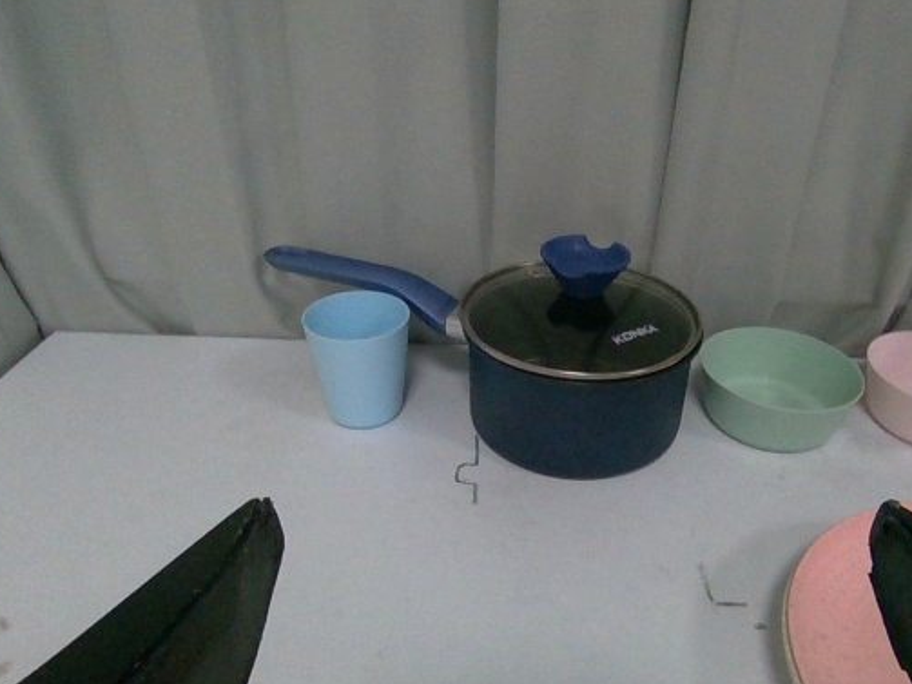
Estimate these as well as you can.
The green bowl @ (778, 389) has a width of one hundred eighteen millimetres.
The z-distance from the camera to the green bowl @ (778, 389) is five hundred ninety-three millimetres.
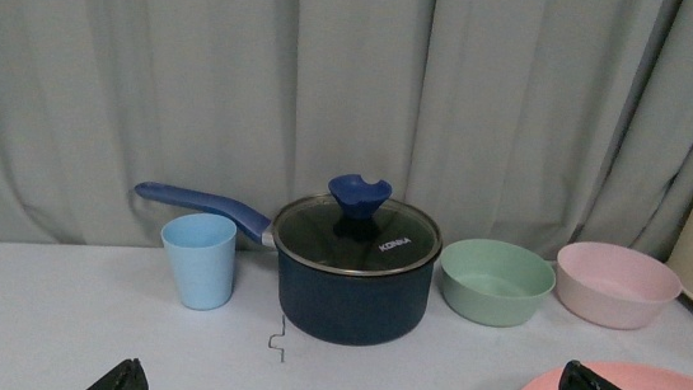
The z-distance from the camera to the small pink bowl @ (603, 297) is five hundred fourteen millimetres.
